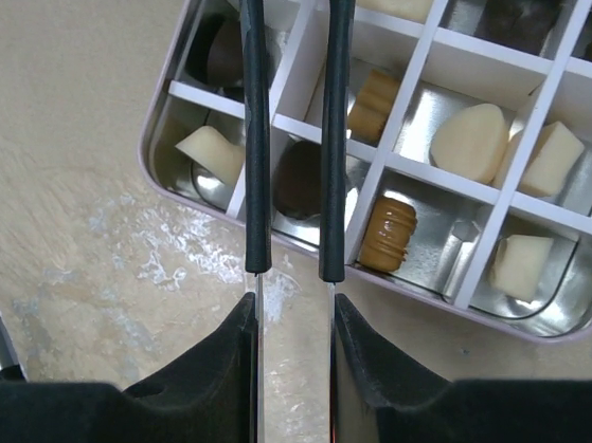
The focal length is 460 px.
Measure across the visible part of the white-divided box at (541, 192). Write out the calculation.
Physical span ~ 12.3 cm
Endpoints: (541, 45), (541, 340)
Span in the image = 340 - 45 = 295 px
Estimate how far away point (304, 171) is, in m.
0.20
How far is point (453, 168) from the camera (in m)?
0.19
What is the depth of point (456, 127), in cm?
18.9
